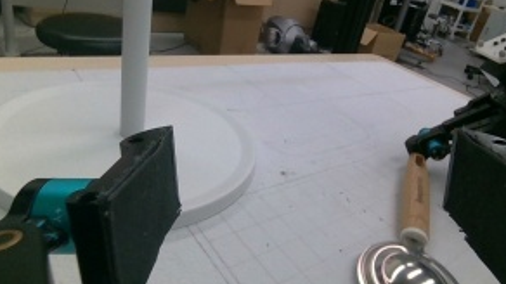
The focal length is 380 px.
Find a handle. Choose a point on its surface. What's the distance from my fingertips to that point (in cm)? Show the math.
Where the fingertips would meet: at (307, 156), depth ≈ 11.4 cm
Handle: at (415, 191), depth ≈ 32.1 cm
Forward = object depth − fingertip depth = 32.1 − 11.4 = 20.7 cm
Right of the fingertips ≈ 11.0 cm
Down from the fingertips ≈ 4.4 cm
Distance = √(forward² + right² + down²) = √(20.7² + 11.0² + 4.4²) = 23.9 cm
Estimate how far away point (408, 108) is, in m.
0.559
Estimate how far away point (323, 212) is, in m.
0.295
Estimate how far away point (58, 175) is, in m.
0.248
